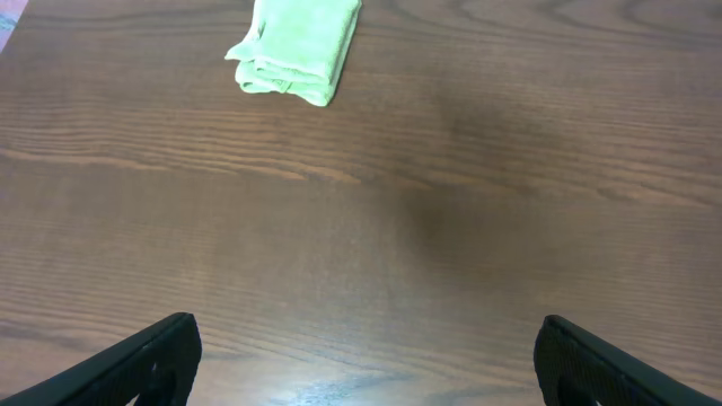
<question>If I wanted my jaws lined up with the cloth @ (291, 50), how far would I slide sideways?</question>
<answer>Left: 8.1 cm.</answer>
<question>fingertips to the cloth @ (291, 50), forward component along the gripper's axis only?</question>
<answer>37.2 cm.</answer>
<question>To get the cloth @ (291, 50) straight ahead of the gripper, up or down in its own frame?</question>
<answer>Up.</answer>
